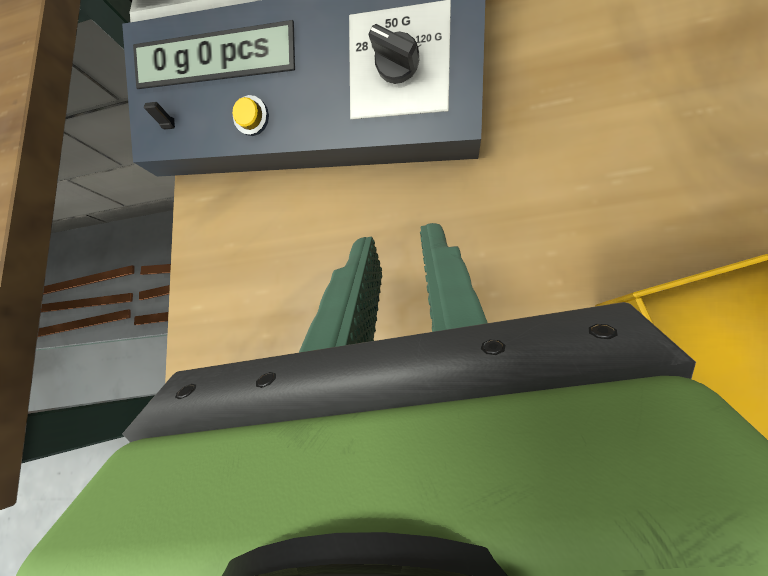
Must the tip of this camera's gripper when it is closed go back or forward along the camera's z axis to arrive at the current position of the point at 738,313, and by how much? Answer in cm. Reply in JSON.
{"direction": "forward", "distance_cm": 2.0}

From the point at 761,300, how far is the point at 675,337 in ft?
0.177

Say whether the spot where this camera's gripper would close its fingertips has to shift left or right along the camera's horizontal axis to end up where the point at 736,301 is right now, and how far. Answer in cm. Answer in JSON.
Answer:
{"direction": "right", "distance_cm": 21.0}

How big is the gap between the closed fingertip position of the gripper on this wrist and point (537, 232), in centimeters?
11.8

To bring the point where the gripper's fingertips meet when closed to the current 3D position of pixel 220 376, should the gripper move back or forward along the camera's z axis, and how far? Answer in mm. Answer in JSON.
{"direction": "back", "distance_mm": 104}

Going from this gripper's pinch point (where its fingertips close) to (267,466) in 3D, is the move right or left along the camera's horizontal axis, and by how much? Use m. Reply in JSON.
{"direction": "left", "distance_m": 0.028}

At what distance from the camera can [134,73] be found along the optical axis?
0.938 feet

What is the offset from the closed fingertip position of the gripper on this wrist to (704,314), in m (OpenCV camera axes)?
(0.192, 0.037, 0.023)

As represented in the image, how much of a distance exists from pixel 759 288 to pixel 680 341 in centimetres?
5.7

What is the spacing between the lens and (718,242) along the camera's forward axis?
0.216m

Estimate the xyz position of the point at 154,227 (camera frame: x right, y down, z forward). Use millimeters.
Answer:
(-818, -216, 1177)

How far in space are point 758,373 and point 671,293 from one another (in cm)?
6.3

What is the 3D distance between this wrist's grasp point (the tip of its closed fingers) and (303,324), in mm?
118

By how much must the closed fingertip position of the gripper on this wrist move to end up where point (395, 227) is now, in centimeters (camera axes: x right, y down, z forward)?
(0.0, -2.7, 7.8)

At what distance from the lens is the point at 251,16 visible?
0.260m

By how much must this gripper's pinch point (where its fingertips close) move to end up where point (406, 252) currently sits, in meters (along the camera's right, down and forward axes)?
(0.008, -0.007, 0.072)

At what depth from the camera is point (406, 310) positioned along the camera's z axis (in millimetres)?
248

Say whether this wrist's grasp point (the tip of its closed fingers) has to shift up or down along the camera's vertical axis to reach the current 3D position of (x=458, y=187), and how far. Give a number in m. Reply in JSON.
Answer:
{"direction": "up", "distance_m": 0.058}

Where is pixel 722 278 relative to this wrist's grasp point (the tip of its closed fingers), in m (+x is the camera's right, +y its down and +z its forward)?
(0.206, 0.015, 0.025)

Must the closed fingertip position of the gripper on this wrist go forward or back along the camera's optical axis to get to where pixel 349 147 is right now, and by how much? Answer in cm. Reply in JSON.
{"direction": "forward", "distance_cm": 7.1}
